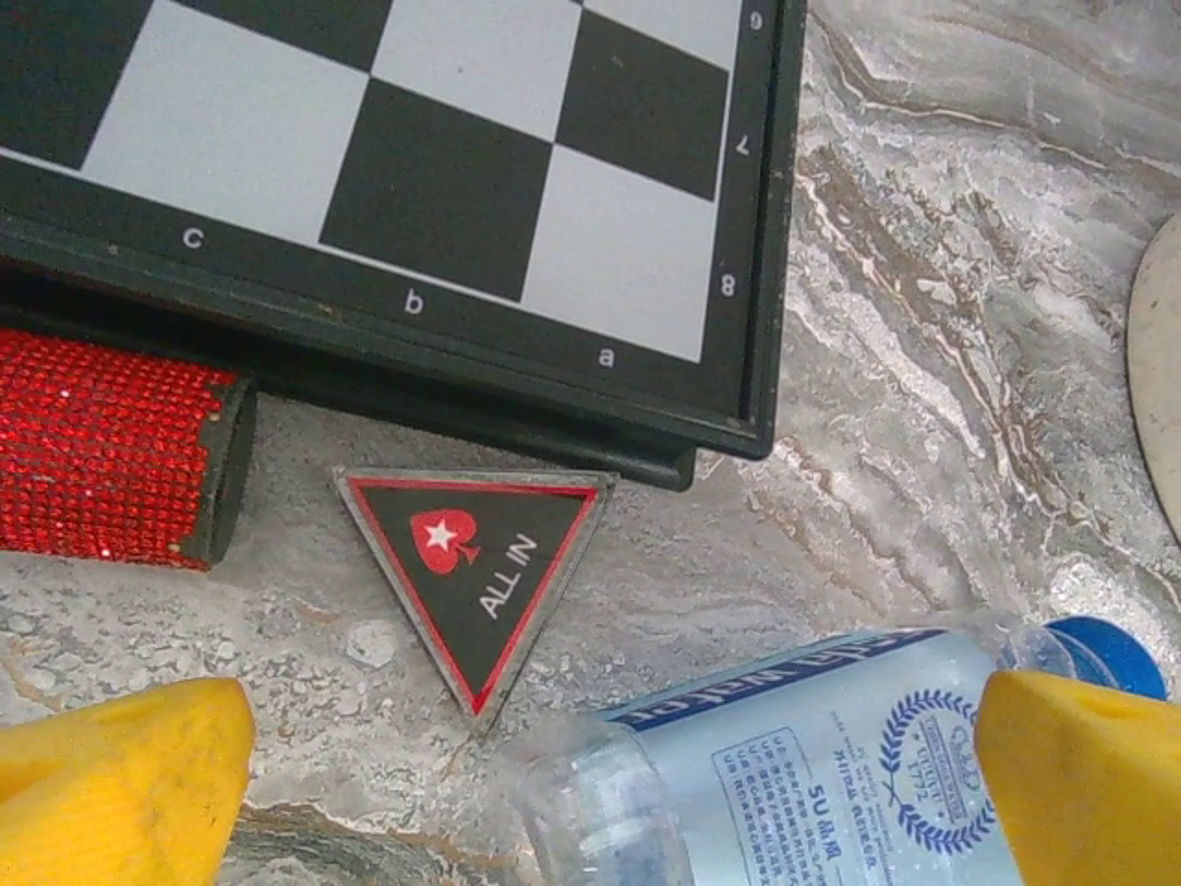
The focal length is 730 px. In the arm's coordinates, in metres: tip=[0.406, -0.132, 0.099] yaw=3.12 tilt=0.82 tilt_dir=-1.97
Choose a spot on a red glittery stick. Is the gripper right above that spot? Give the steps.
Red glittery stick: at (102, 445)
Spot straight below the gripper: (489, 696)
Error right in the image ~ -0.073 m
Error up in the image ~ 0.040 m
Image right, in the arm's axes = (cos(yaw), sin(yaw)) = (cos(3.12), sin(3.12)) = (-1.000, 0.022)
Image up, in the arm's axes = (-sin(yaw), cos(yaw)) = (-0.022, -1.000)
Move = error right * image right + error up * image up = -0.073 * (-1.000, 0.022) + 0.040 * (-0.022, -1.000) = (0.072, -0.042) m
New position = tip + move = (0.406, -0.132) + (0.072, -0.042) = (0.478, -0.174) m
Distance to move = sqrt(0.072**2 + (-0.042)**2) = 0.083 m
Lined up (within 0.02 m)? 0.083 >= 0.02, so no
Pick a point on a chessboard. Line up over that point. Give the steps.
Chessboard: at (464, 150)
Spot straight below the gripper: (489, 696)
Error right in the image ~ -0.018 m
Error up in the image ~ 0.109 m
Image right, in the arm's axes = (cos(yaw), sin(yaw)) = (cos(3.12), sin(3.12)) = (-1.000, 0.022)
Image up, in the arm's axes = (-sin(yaw), cos(yaw)) = (-0.022, -1.000)
Move = error right * image right + error up * image up = -0.018 * (-1.000, 0.022) + 0.109 * (-0.022, -1.000) = (0.016, -0.109) m
New position = tip + move = (0.406, -0.132) + (0.016, -0.109) = (0.422, -0.241) m
Distance to move = sqrt(0.016**2 + (-0.109)**2) = 0.110 m
Lined up already (within 0.02 m)? 0.110 >= 0.02, so no
